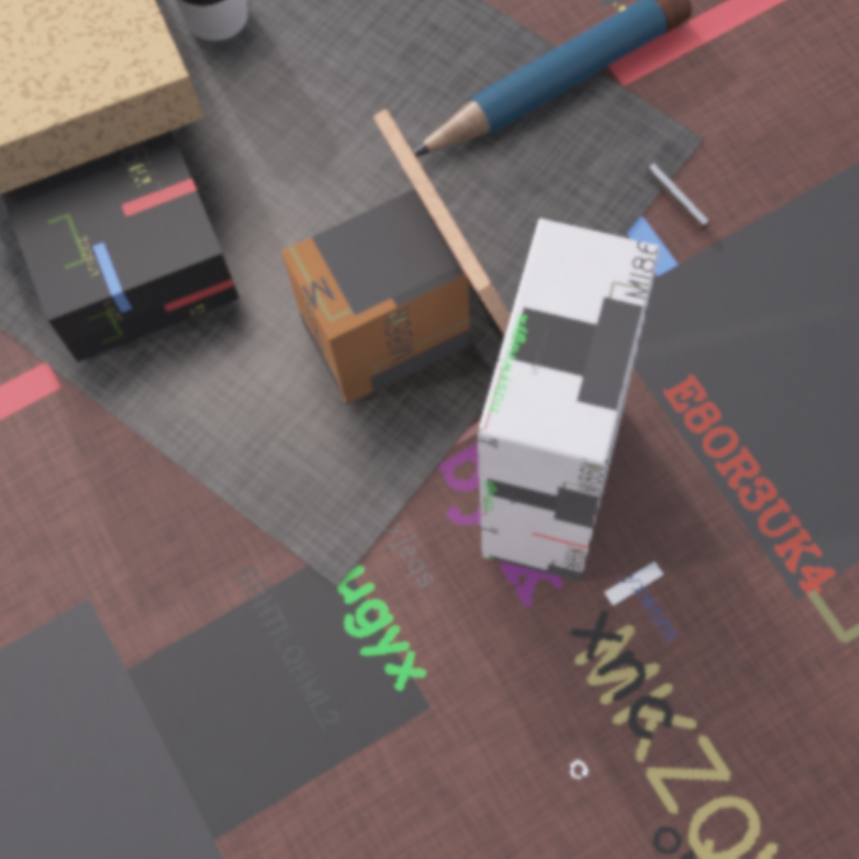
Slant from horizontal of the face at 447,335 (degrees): 90 deg
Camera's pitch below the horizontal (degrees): 69 deg
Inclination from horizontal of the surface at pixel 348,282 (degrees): 0 deg
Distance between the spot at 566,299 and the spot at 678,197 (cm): 18.1 cm
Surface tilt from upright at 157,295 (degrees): 0 deg
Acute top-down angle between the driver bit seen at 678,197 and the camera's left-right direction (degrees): 53 deg
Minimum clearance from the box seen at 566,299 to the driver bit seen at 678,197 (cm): 8.6 cm
